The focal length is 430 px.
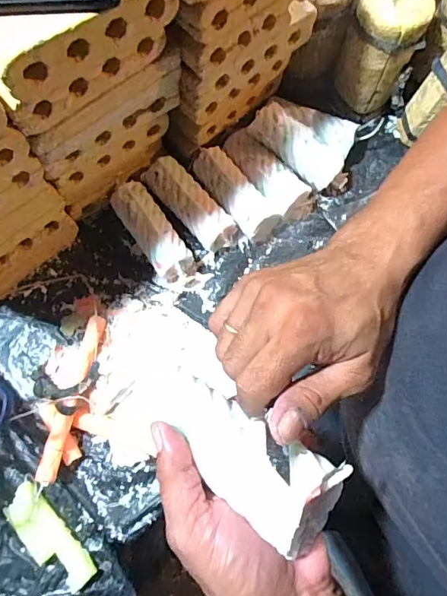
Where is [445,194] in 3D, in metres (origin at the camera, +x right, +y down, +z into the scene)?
(0.146, -0.069, 0.281)

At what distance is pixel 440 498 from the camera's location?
22.9 cm

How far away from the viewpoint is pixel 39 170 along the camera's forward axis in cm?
42.9

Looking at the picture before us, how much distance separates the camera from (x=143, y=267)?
588 millimetres

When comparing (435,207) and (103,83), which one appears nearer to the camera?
(435,207)

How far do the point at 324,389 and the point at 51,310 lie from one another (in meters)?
0.436

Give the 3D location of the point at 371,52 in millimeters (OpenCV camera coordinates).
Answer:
(192, -320, 548)

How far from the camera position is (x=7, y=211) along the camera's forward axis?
440 millimetres

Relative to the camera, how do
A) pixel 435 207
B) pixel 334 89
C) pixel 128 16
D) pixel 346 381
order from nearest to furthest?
1. pixel 346 381
2. pixel 435 207
3. pixel 128 16
4. pixel 334 89

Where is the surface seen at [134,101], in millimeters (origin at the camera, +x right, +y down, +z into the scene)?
(-93, -207, 449)

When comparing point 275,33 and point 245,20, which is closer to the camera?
point 245,20

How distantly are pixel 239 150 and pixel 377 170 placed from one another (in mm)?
207

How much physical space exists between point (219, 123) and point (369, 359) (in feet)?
1.444

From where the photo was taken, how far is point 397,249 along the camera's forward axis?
27.2 cm

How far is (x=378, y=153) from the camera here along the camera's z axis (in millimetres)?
638

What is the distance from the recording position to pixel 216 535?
0.232 meters

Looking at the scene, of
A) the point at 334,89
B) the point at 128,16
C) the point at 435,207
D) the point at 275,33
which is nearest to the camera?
the point at 435,207

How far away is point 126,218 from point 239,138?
0.636 ft

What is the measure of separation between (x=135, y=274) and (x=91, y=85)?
10.11 inches

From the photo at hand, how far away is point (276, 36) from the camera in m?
0.484

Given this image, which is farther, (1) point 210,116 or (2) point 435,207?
(1) point 210,116

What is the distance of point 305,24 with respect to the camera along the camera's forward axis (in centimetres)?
50.3

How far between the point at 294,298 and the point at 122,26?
273mm
